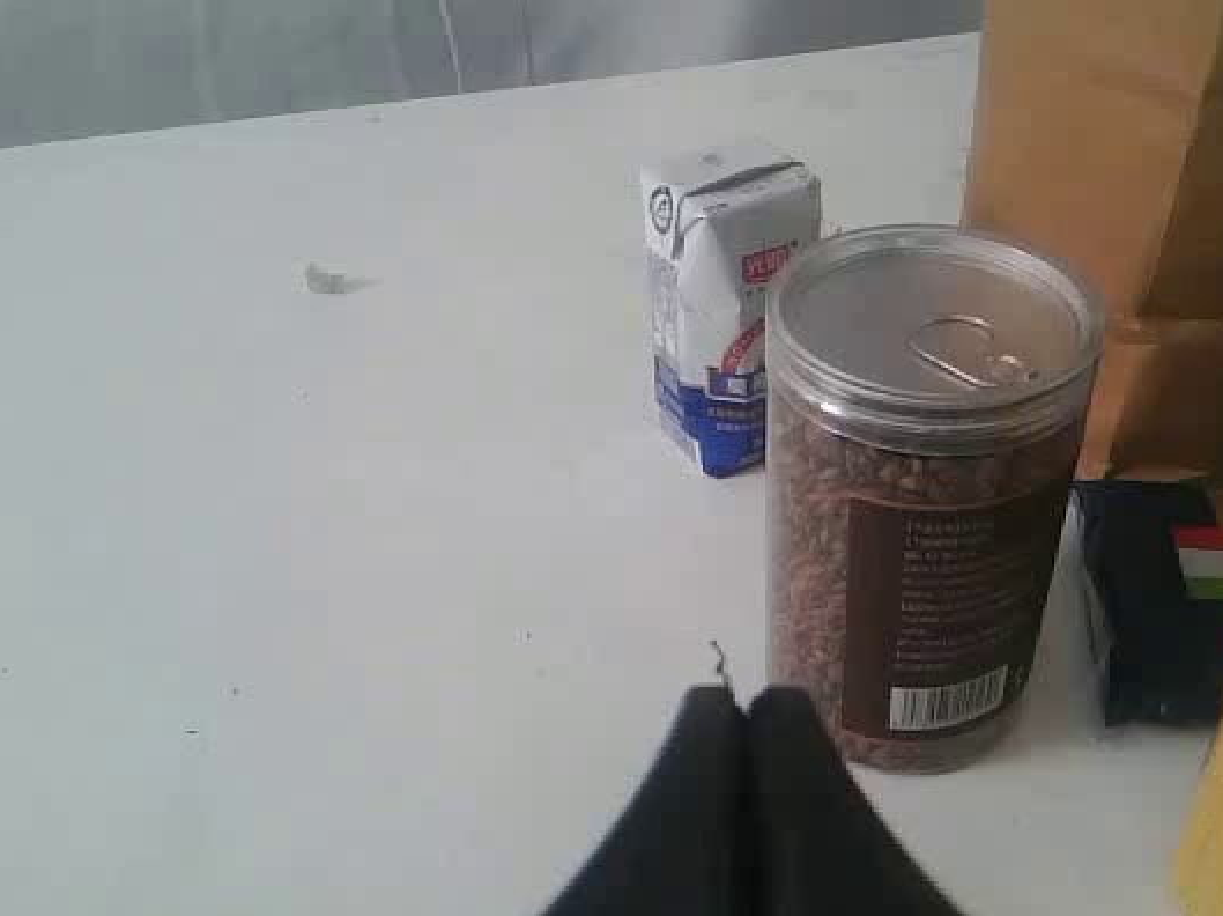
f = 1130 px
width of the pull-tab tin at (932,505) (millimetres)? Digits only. 67
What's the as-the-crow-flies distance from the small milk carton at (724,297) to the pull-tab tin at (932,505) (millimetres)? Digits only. 134
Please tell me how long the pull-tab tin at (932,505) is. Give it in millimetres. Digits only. 138
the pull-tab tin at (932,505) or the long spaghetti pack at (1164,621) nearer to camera pull-tab tin
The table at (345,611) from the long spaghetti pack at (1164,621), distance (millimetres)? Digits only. 239
